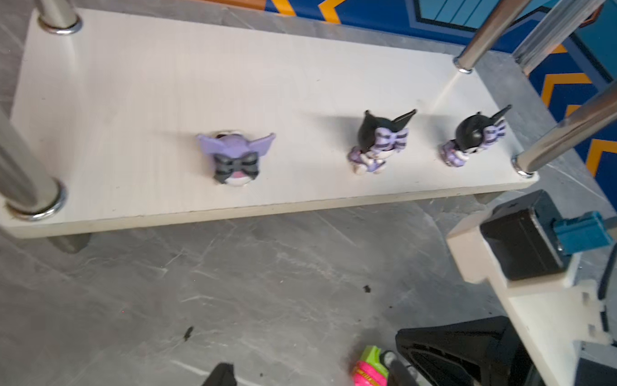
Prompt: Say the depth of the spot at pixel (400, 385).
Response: 0.081 m.

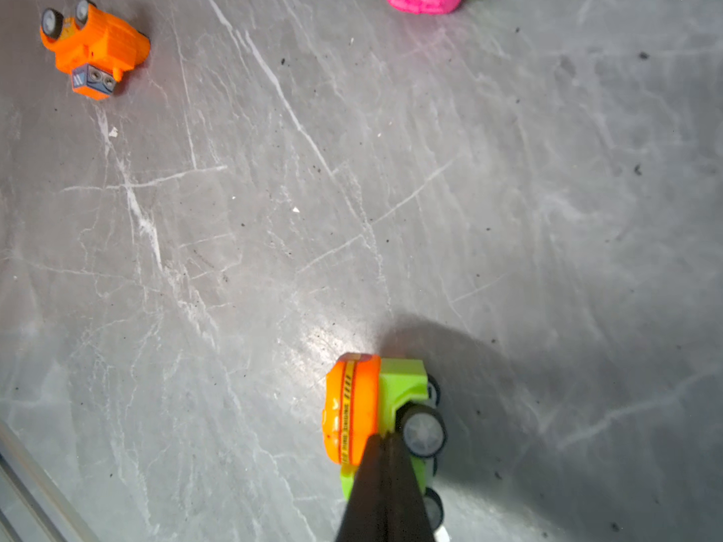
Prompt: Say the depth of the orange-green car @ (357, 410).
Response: 0.098 m.

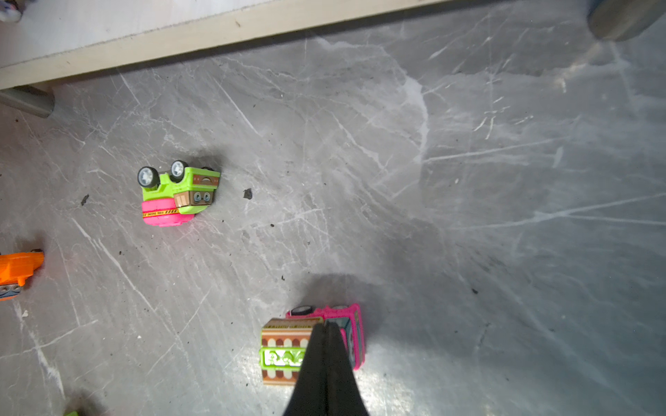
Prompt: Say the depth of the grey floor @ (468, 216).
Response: 0.128 m.

